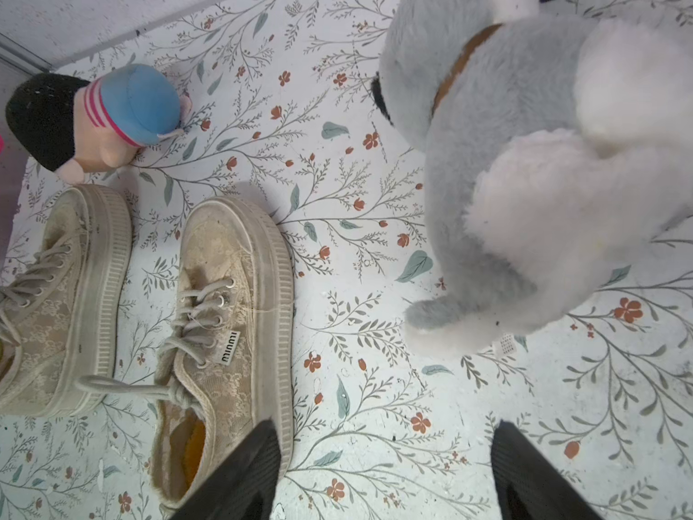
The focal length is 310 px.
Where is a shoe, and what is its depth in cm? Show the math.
Position in the image: (48, 317)
Opposite edges: (37, 415), (48, 216)
Size in the image = sqrt((48 - 37)^2 + (415 - 216)^2) = 199 px
Real size: about 21.1 cm
Distance = focal length * real size / size in the image = 310 * 21.1 / 199 = 32.9 cm
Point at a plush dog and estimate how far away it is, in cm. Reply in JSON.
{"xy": [575, 123], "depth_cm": 13.8}
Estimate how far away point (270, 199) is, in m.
0.324
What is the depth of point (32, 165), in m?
0.497
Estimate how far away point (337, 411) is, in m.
0.260
